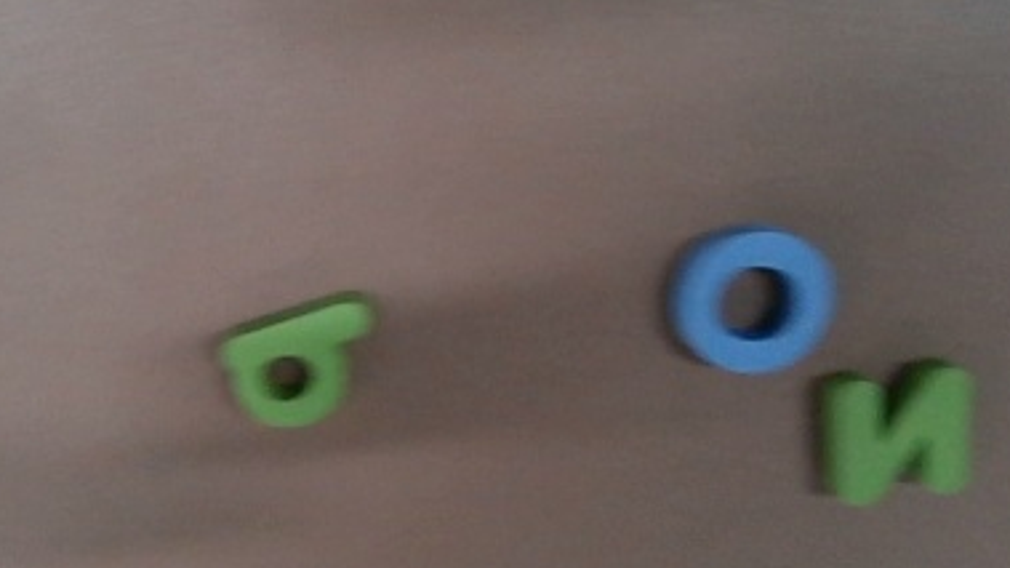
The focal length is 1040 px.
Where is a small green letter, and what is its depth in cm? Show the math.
Position in the image: (886, 441)
Opposite edges: (822, 444), (970, 422)
Size in pixels = sqrt((970 - 822)**2 + (444 - 422)**2) = 150 px
True size ~ 3.3 cm
Distance from the camera = focal length * true size / size in pixels = 1040 * 3.3 / 150 = 22.9 cm
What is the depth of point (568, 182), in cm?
22.5
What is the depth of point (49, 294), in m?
0.23
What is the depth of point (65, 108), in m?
0.22
